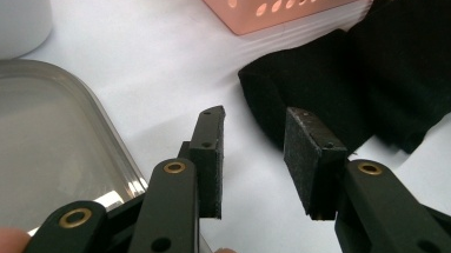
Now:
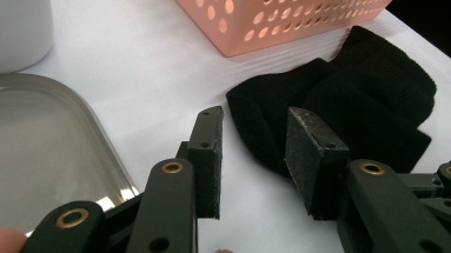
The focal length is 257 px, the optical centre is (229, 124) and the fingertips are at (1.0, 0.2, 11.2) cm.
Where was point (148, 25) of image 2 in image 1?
[153, 4]
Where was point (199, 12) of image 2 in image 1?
out of view
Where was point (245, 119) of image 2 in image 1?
[261, 100]
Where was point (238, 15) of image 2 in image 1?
out of view
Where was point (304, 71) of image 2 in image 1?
[322, 43]
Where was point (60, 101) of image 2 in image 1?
[62, 88]
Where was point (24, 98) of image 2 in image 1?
[25, 85]
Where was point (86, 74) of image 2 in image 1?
[89, 59]
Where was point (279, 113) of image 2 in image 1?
[295, 93]
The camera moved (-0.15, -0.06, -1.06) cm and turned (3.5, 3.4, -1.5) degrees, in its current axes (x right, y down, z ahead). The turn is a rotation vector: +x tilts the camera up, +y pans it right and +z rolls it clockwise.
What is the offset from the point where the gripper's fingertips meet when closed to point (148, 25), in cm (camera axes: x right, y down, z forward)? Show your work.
Match in image 1: (153, 4)
Lens distortion: small
Corrected for the turn = (153, 4) rotated by (-3.5, -3.4, 1.5) degrees = (141, 18)
Shift in x = 141 − 148 = -7 px, too small to triangulate
Estimated depth ≈ 19.2 cm
Right of the camera = (x − centre x) × depth ÷ focal length = (148 − 229) × 19.2 ÷ 257 = -6.1 cm
Down from the camera = (y − centre y) × depth ÷ focal length = (25 − 124) × 19.2 ÷ 257 = -7.4 cm
From the fingertips = (right, down, depth) − fingertips = (-6.1, -7.4, 19.2) − (1.0, 0.2, 11.2) = (-7.1, -7.6, 8.0) cm
Between the fingers? no
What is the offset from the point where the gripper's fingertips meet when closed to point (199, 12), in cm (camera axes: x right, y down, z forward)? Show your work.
Match in image 1: out of view, so can't triangulate
Estimated depth ≈ 19.8 cm
Right of the camera = (x − centre x) × depth ÷ focal length = (199 − 229) × 19.8 ÷ 257 = -2.3 cm
Down from the camera = (y − centre y) × depth ÷ focal length = (12 − 124) × 19.8 ÷ 257 = -8.6 cm
From the fingertips = (right, down, depth) − fingertips = (-2.3, -8.6, 19.8) − (1.0, 0.2, 11.2) = (-3.3, -8.8, 8.6) cm
Between the fingers? no
